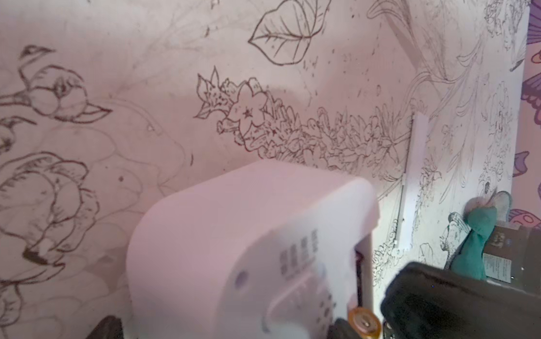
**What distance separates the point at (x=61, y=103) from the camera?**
Roughly 79 millimetres

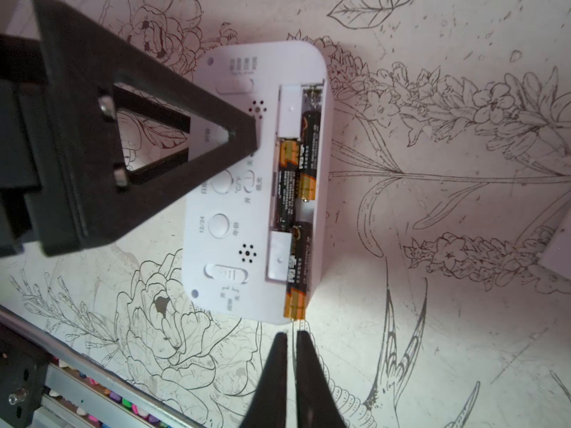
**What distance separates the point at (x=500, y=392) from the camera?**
Roughly 140 millimetres

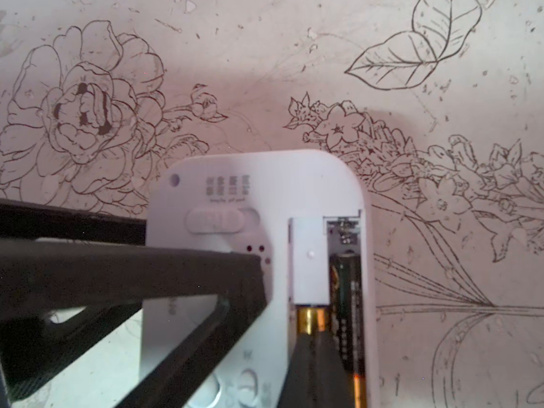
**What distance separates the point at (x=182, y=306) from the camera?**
Roughly 113 millimetres

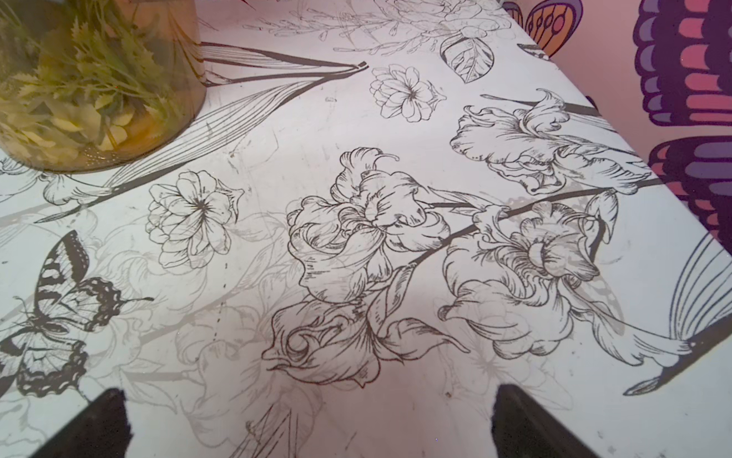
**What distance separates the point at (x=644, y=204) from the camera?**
Roughly 258 millimetres

